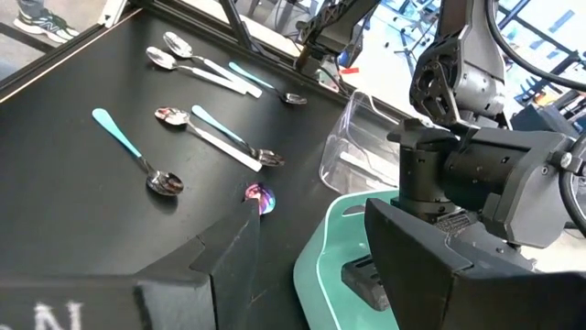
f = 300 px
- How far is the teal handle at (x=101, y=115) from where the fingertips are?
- approx 399 mm
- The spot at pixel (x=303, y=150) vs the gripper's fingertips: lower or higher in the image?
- In the image, the spot at pixel (x=303, y=150) appears higher than the gripper's fingertips.
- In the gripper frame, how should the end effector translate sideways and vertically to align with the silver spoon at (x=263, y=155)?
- Move the gripper 55 mm left and 100 mm down.
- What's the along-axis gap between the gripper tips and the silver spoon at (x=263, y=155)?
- Around 347 mm forward.
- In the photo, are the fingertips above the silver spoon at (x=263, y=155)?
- No.
